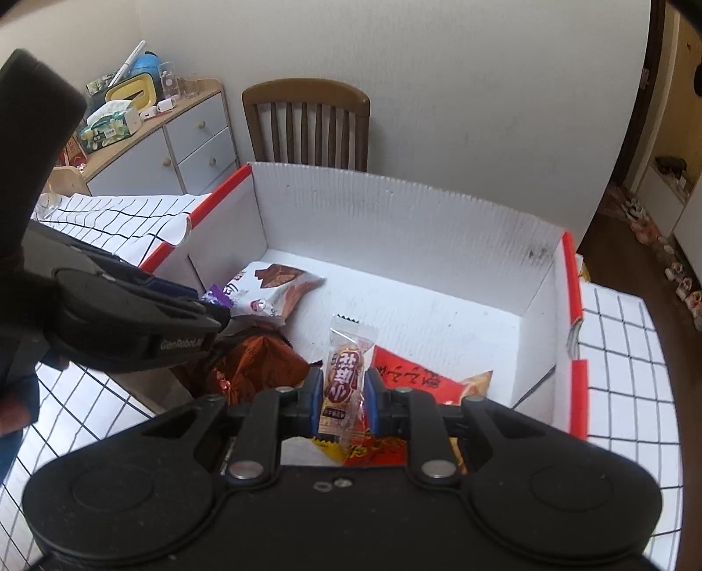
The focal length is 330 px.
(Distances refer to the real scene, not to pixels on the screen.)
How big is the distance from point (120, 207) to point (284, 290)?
0.394 m

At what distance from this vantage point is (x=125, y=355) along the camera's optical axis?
0.091 metres

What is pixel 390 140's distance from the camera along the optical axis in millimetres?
908

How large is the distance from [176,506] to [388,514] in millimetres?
36

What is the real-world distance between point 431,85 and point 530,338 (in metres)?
0.804

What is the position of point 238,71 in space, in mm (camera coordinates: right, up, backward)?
(-337, 728, -818)

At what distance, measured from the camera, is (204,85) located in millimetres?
847

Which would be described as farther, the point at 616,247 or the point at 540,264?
the point at 616,247

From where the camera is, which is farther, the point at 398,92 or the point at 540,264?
the point at 398,92

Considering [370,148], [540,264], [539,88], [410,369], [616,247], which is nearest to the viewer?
[410,369]

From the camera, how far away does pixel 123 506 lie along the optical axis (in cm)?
3.8

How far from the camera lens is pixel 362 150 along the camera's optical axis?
824mm

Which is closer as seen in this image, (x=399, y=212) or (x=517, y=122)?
(x=399, y=212)

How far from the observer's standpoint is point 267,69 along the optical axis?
2.628 ft

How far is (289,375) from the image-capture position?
22.5 cm

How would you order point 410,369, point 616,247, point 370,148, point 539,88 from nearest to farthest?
point 410,369, point 539,88, point 370,148, point 616,247

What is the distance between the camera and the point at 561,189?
32.78 inches

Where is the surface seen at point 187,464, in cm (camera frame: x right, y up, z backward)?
(-3.1, -3.3, -5.4)

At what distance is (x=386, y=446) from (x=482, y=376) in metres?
0.078

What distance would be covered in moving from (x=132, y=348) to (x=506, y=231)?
0.247m

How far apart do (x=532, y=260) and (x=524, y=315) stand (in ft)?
0.209

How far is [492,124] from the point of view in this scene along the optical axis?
769mm

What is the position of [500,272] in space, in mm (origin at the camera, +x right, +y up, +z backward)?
(133, 23, -255)
